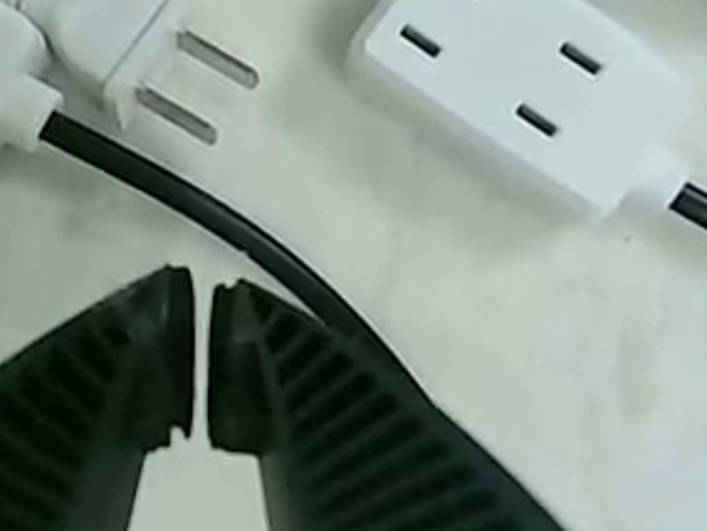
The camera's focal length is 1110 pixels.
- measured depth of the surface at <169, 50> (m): 0.192
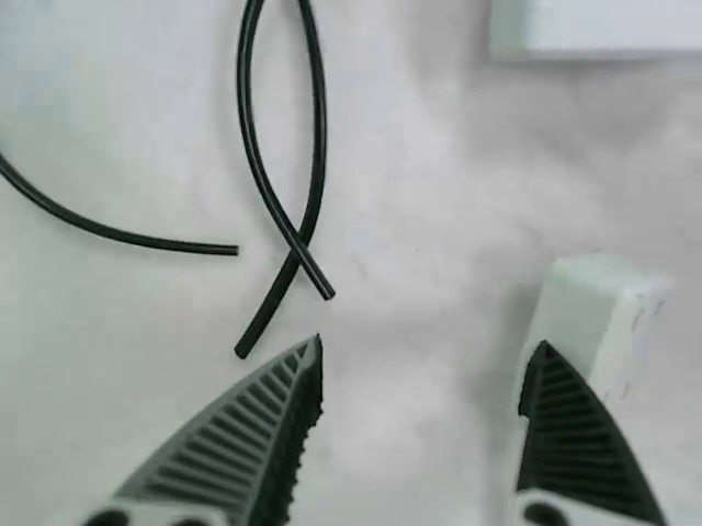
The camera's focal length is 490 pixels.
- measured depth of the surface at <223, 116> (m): 0.138
